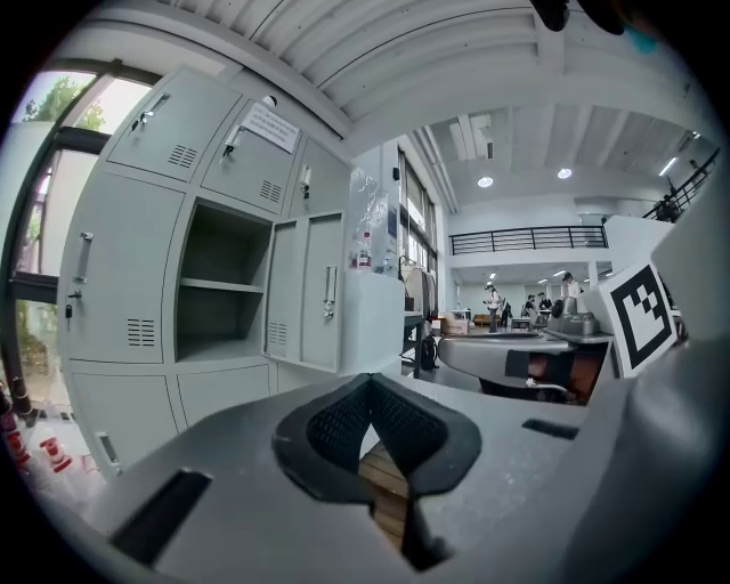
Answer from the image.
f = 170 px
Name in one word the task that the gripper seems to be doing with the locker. Opening
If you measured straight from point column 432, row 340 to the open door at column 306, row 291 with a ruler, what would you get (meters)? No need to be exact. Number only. 2.2
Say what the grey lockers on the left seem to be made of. They seem to be made of painted metal.
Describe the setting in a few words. A large indoor hall or workspace
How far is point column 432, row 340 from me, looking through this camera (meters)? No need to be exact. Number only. 2.2
